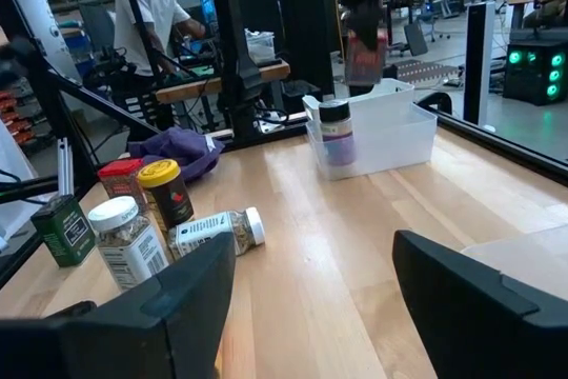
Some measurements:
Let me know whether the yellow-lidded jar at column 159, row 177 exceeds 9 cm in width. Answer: No
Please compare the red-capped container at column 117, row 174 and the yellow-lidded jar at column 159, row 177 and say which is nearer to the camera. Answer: It looks like the yellow-lidded jar is nearer.
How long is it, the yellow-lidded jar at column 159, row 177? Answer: Looks like 7.9 cm.
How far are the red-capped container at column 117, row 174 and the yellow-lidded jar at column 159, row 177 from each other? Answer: Roughly 18.3 cm in a straight line.
